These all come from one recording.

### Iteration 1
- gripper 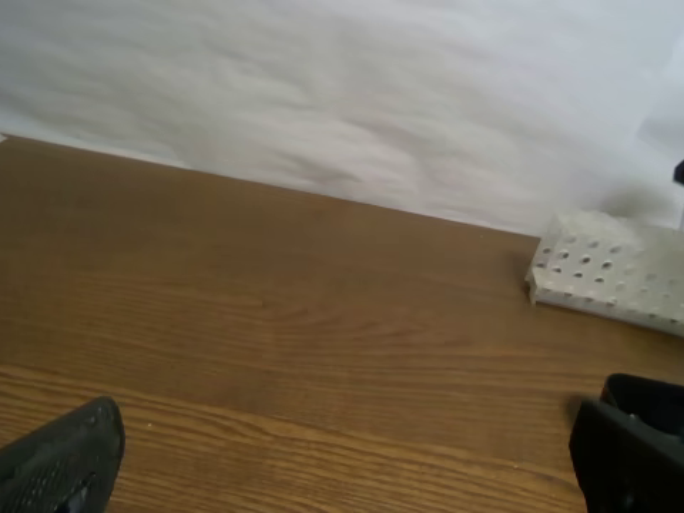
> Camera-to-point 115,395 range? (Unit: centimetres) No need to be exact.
31 cm
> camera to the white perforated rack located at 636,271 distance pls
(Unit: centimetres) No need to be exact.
45 cm
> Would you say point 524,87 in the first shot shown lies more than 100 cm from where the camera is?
no

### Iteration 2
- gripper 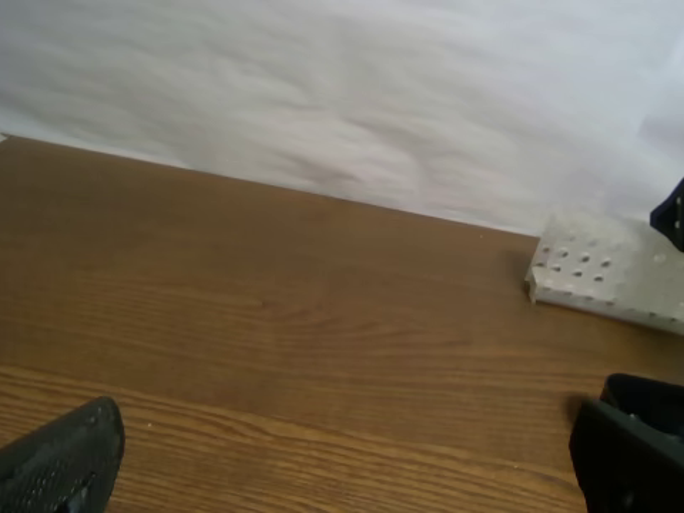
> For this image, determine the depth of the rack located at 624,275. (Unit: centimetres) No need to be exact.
45 cm
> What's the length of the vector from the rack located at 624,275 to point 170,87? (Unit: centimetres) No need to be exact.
57 cm

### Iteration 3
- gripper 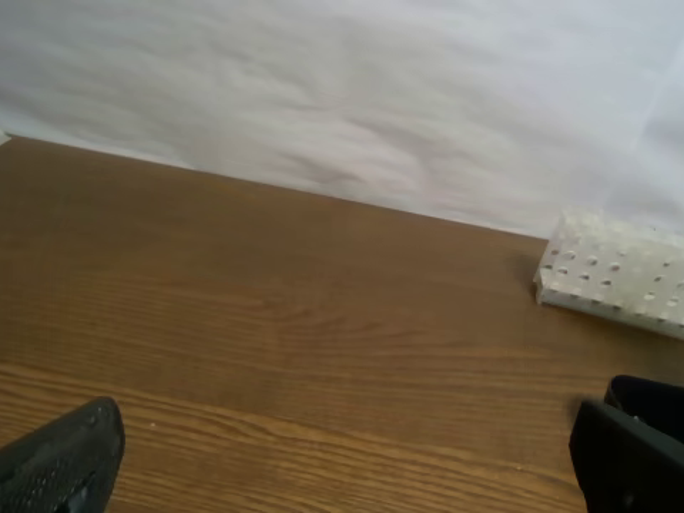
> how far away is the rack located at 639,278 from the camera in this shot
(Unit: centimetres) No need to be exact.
45 cm
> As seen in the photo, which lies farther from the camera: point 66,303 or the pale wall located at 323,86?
the pale wall located at 323,86
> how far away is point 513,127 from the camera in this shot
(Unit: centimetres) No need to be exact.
58 cm

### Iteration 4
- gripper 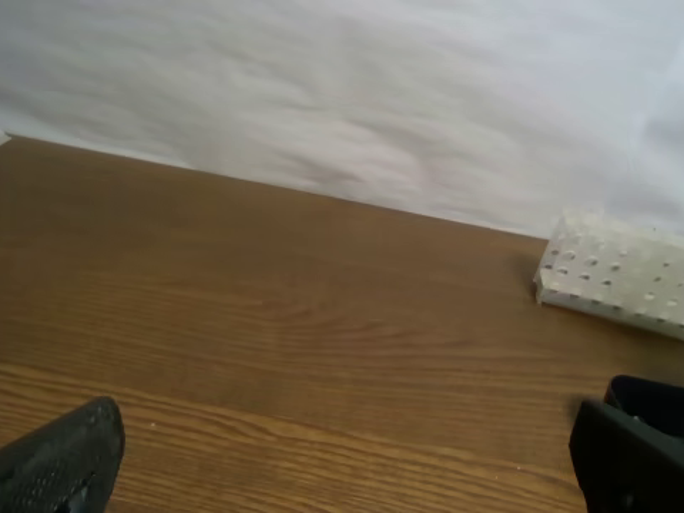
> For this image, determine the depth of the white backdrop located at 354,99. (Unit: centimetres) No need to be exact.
58 cm
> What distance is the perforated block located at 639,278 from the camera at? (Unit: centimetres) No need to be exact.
45 cm
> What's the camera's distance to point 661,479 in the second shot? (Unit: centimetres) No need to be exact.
7 cm
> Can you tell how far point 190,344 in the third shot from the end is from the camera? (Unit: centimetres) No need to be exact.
36 cm
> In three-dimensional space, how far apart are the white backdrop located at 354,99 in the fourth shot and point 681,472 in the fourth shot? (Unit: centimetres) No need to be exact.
56 cm
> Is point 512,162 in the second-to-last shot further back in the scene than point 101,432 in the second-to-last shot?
yes
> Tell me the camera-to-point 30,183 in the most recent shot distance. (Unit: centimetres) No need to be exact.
54 cm
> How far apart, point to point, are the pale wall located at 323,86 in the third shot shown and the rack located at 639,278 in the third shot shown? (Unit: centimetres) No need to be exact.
41 cm
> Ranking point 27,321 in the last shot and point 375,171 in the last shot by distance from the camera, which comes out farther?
point 375,171 in the last shot
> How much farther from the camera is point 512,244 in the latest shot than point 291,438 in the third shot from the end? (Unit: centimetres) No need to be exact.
31 cm
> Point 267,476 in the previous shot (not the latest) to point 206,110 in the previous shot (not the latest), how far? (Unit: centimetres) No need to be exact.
48 cm
